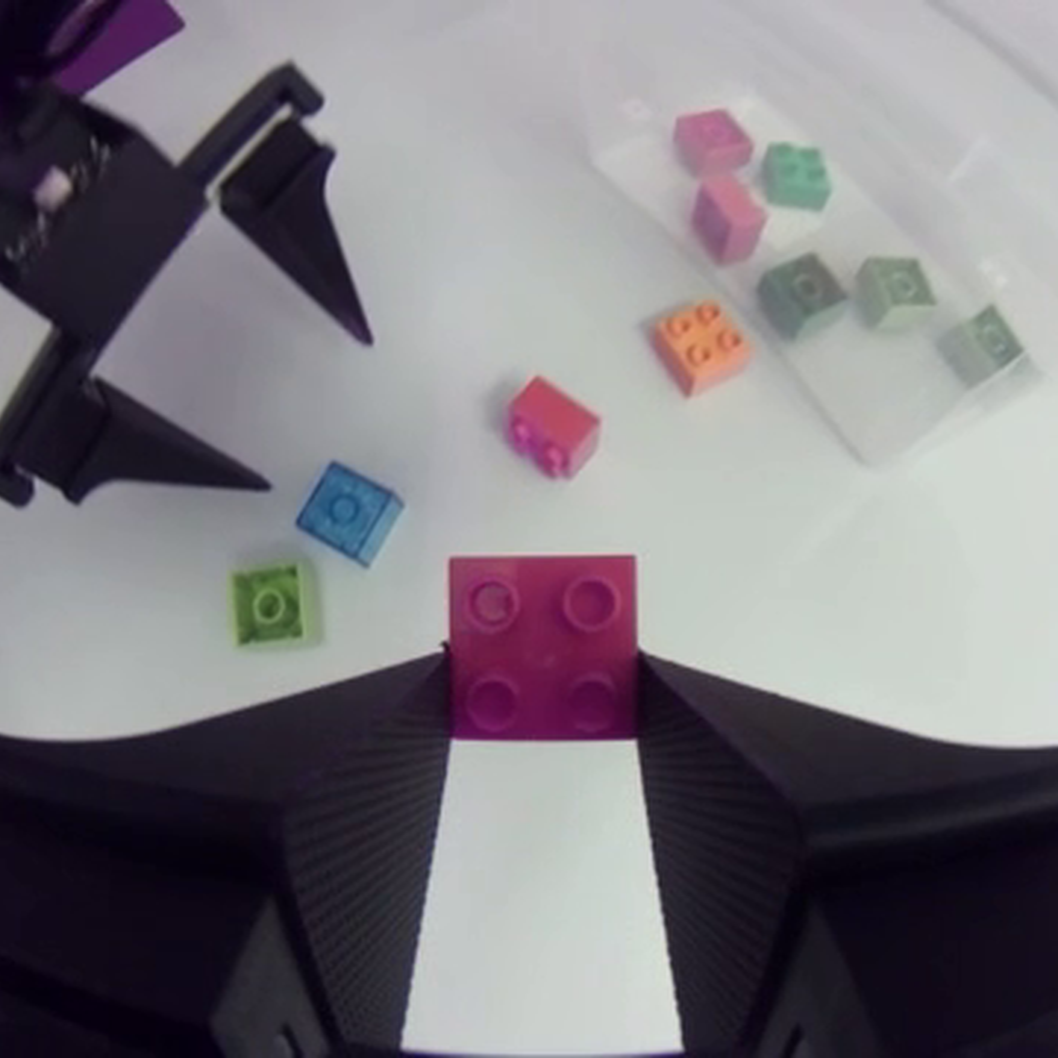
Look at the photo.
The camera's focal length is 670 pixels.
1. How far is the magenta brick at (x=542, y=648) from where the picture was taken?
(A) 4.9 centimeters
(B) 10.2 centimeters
B
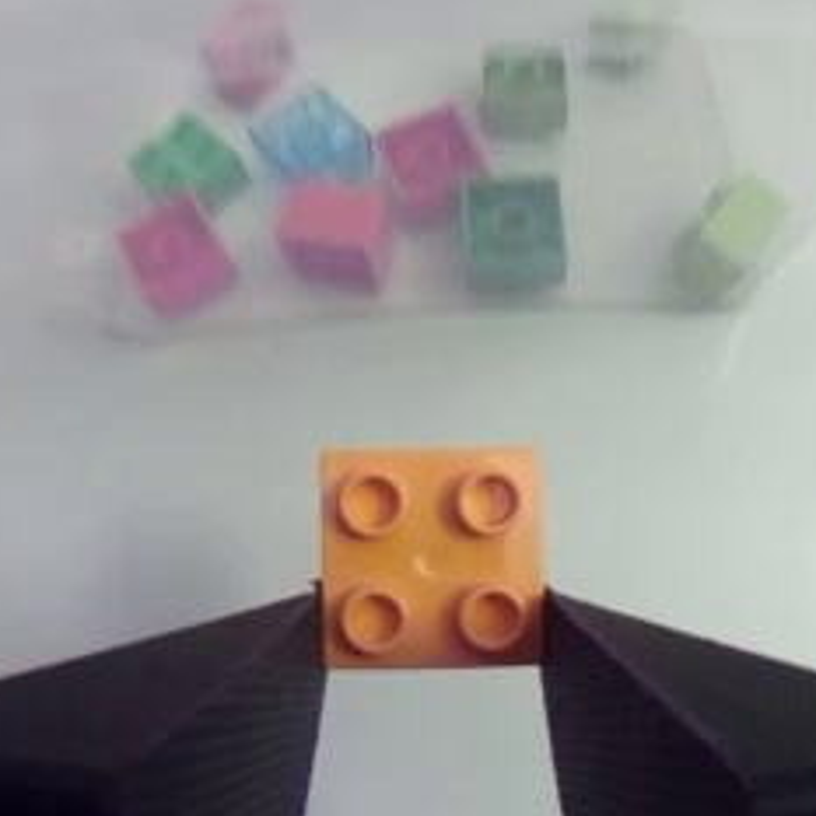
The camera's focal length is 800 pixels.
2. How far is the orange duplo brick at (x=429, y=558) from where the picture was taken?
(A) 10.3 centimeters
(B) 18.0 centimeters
A
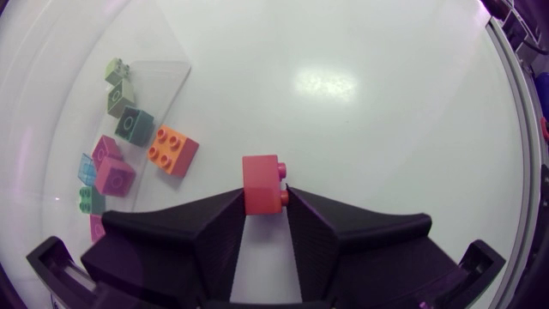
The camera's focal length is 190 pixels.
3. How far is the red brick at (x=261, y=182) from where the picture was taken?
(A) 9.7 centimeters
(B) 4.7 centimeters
A
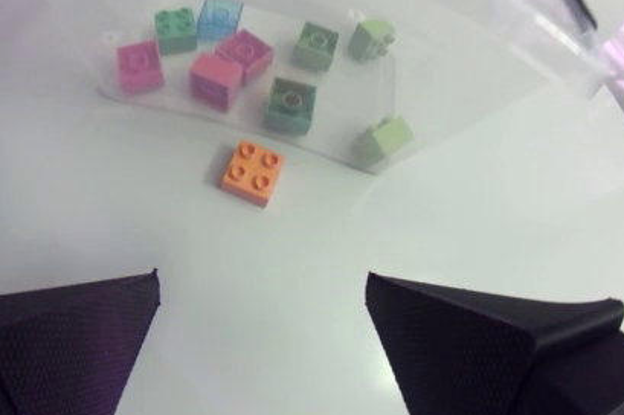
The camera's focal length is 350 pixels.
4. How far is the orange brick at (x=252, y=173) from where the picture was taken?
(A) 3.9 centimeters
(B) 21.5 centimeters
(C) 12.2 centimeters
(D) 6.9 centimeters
B
